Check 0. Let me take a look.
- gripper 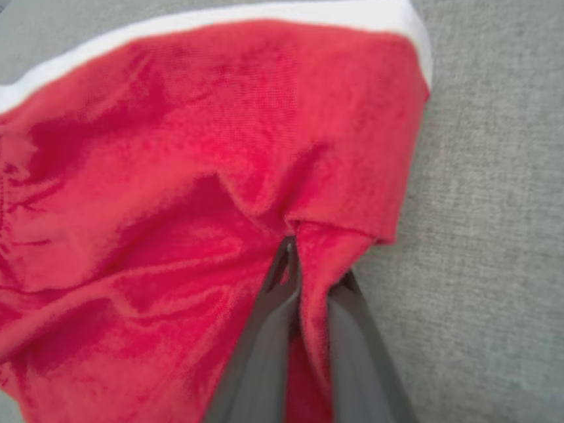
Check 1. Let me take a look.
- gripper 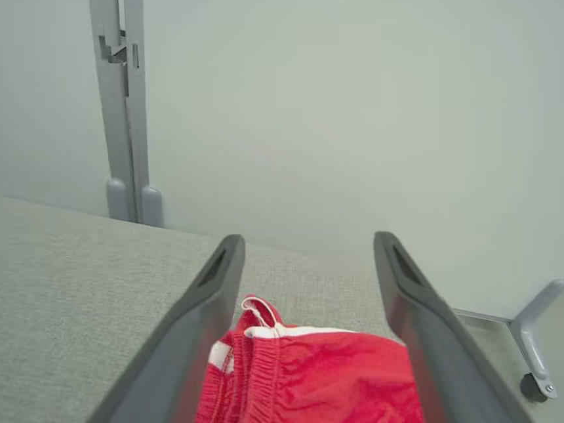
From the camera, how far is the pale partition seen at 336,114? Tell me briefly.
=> In camera coordinates, the pale partition seen at 336,114 has a depth of 558 mm.
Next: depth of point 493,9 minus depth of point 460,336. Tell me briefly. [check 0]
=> From the camera, point 493,9 is more distant than point 460,336 by 24 mm.
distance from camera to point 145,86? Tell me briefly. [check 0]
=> The distance from the camera to point 145,86 is 120 mm.
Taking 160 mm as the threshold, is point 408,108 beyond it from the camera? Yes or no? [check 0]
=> no
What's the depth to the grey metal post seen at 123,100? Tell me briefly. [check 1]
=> The distance between the lens and the grey metal post seen at 123,100 is 564 mm.
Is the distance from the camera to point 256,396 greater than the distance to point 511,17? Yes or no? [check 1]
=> no
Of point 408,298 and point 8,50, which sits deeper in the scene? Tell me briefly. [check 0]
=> Looking at point 408,298 and point 8,50, the one further back is point 8,50.
